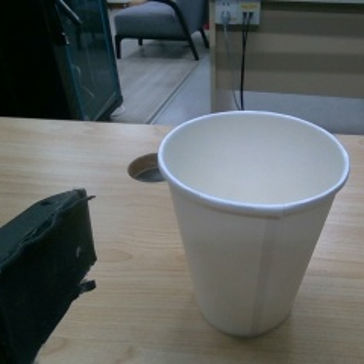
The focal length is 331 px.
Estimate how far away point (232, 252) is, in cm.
11.9
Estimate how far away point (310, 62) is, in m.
1.31
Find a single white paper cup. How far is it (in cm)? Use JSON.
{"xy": [255, 220], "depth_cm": 10.6}
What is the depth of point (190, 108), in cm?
212.5
